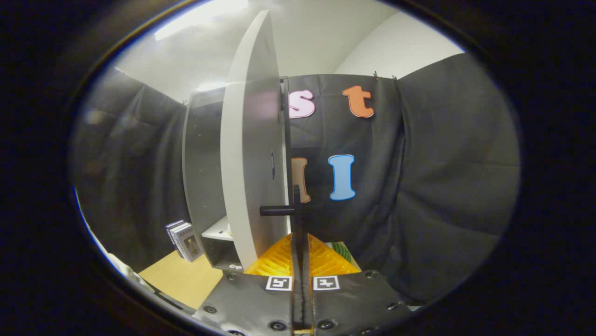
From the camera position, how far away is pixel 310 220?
3.073ft

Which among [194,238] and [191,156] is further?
[194,238]

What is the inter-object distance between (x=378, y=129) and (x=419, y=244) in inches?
33.15

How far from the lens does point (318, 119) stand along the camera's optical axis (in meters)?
0.834

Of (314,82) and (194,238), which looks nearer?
(194,238)

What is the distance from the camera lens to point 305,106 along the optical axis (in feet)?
2.703

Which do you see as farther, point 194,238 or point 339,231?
point 339,231

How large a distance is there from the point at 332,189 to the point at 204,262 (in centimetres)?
94.2

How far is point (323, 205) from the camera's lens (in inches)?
36.26

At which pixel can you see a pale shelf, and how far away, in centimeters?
(218,231), 50.0 centimeters

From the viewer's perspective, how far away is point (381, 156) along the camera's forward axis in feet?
2.682

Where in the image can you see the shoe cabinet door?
[253, 154]

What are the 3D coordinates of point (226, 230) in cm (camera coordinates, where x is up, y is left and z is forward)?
(-25.8, 30.3, 52.1)

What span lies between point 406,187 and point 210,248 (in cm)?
111.3

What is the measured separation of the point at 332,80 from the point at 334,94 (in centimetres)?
14.2

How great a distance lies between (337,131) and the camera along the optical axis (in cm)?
83.8

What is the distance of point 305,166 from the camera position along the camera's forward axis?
873 millimetres

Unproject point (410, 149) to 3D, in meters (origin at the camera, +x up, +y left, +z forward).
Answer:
(0.173, -0.657, 0.741)

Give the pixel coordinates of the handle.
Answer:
[277,211]

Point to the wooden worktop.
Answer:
[181, 280]

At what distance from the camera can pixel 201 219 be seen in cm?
49.4
